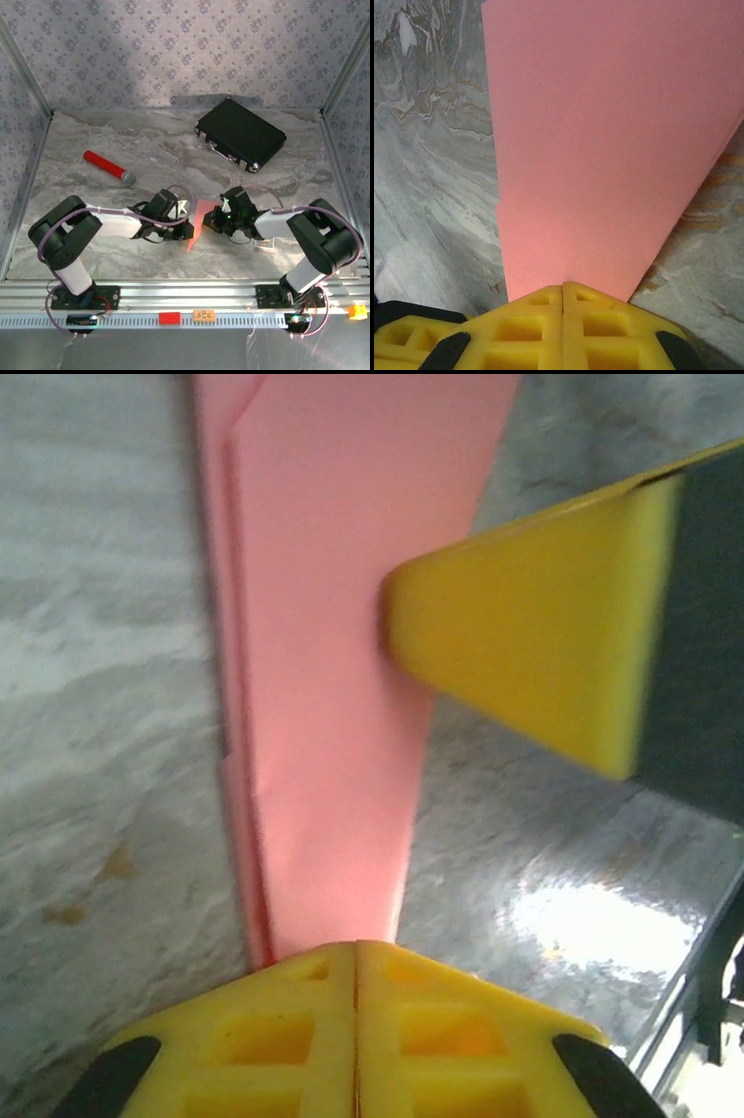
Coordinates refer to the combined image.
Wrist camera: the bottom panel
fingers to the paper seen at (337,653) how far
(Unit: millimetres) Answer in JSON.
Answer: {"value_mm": 49}
